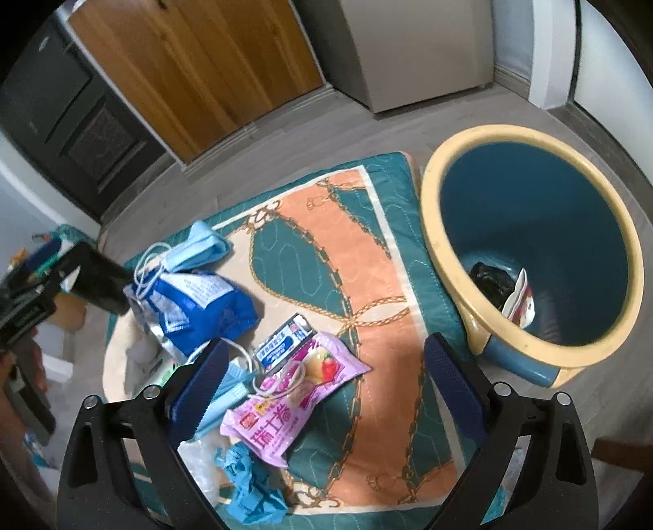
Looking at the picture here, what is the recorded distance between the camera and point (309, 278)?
23.1cm

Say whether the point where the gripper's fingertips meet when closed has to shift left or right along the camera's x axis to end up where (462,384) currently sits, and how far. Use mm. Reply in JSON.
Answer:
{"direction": "right", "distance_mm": 46}

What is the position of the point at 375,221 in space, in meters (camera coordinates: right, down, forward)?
(0.045, -0.044, 0.228)

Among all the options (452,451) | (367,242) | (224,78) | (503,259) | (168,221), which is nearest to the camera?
(452,451)

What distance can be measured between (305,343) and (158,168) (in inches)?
56.95

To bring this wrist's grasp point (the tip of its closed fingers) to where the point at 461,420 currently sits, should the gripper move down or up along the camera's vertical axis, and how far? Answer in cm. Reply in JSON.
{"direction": "down", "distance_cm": 1.7}

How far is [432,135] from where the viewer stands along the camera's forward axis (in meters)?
0.58

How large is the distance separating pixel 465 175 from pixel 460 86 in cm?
70.5

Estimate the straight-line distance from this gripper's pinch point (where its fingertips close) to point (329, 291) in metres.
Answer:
0.09

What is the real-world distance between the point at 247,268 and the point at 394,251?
153 mm

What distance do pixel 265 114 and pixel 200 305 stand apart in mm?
817

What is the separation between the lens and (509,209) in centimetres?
28.4

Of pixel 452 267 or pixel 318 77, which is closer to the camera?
pixel 452 267

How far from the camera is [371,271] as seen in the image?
8.32 inches

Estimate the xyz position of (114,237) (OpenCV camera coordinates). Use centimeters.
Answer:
(-113.9, -17.5, 98.3)

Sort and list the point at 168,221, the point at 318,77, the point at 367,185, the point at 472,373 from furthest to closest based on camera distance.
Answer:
the point at 168,221
the point at 318,77
the point at 367,185
the point at 472,373

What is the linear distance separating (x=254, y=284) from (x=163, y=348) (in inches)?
5.45

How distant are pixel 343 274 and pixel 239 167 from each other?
735 millimetres

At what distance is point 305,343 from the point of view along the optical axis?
0.19 meters

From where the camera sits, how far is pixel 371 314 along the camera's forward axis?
0.645 ft

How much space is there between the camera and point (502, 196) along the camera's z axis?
0.886ft

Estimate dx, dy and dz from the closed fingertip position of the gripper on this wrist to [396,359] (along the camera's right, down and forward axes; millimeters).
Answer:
(51, 31, 45)

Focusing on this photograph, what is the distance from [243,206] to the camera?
30.2 centimetres

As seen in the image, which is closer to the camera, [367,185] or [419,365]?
[419,365]

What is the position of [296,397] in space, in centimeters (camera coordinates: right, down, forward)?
(-2.3, 9.5, 16.9)

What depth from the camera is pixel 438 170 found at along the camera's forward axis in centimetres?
20.0

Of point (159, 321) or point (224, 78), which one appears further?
point (224, 78)
